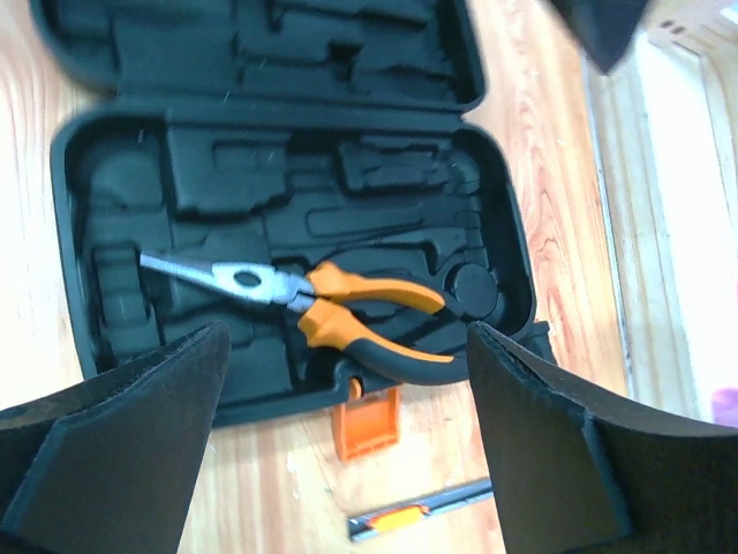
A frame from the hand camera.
depth to the tool case at (232, 173)	217 mm
depth reading for the surface at (526, 31)	396 mm
camera-nearest of the surface at (645, 376) and the surface at (399, 404)	The surface at (399, 404)
